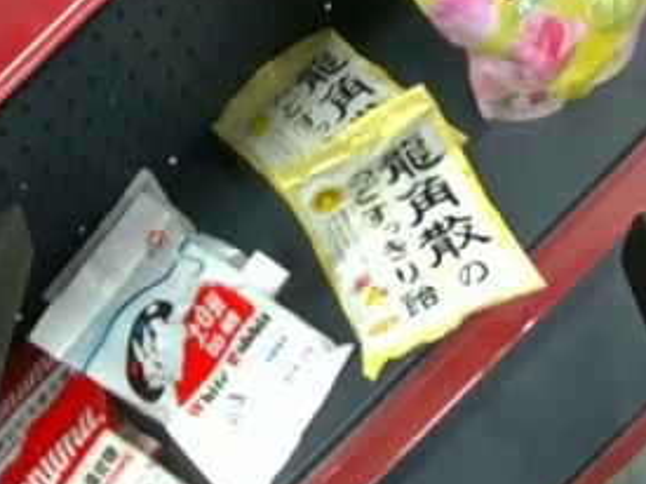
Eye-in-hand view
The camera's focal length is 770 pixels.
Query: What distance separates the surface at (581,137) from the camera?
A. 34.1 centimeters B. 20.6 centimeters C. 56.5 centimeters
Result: C.
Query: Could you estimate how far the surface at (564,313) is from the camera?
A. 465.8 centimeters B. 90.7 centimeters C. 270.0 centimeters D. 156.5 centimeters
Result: B.
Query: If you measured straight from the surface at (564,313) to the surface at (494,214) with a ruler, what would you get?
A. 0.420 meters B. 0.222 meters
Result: A.
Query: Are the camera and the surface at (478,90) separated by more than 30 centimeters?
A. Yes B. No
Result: A.
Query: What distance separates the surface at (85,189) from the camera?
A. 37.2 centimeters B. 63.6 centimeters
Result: B.
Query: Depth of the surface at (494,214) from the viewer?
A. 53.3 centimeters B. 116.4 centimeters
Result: A.
